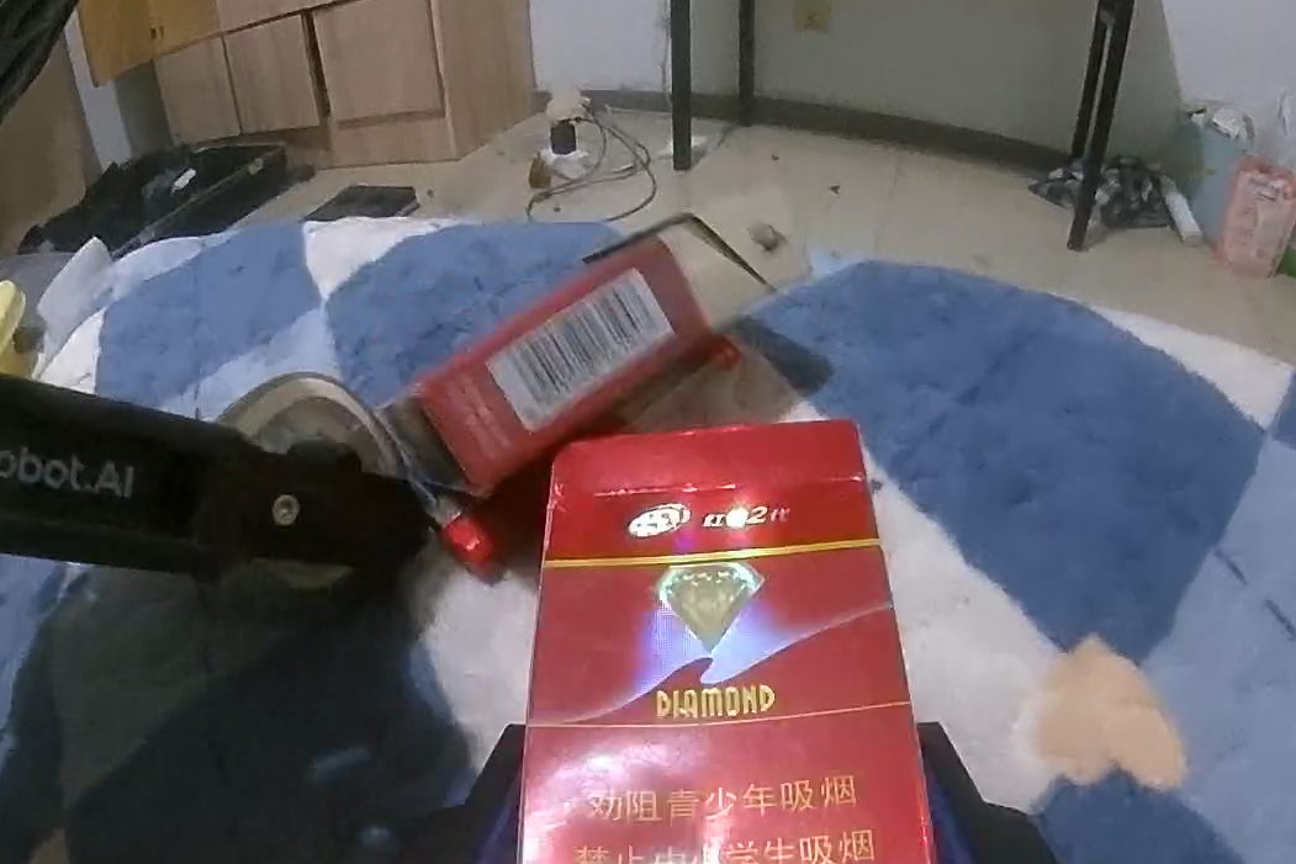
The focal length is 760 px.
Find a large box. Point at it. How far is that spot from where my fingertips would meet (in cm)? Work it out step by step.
Where the fingertips would meet: pixel (738, 744), depth ≈ 12.9 cm
Large box: pixel (721, 779), depth ≈ 9.9 cm
Ahead = object depth - fingertip depth = 9.9 - 12.9 = -3.0 cm
Right of the fingertips ≈ -0.3 cm
Down from the fingertips ≈ -0.3 cm
Straight-line distance = √(ahead² + right² + down²) = √((-3.0)² + (-0.3)² + (-0.3)²) = 3.0 cm
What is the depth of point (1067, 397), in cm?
19.7
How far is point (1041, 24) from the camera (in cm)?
134.0
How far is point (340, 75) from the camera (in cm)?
148.8
